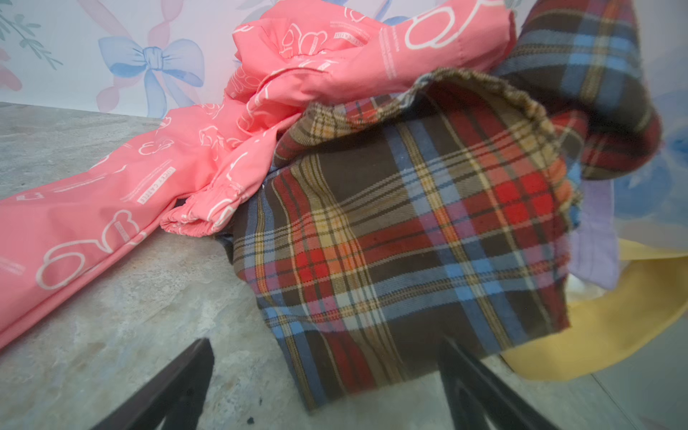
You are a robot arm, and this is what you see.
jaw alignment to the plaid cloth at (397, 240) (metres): right by 0.041, up by 0.017
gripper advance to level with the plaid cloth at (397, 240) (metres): 0.049
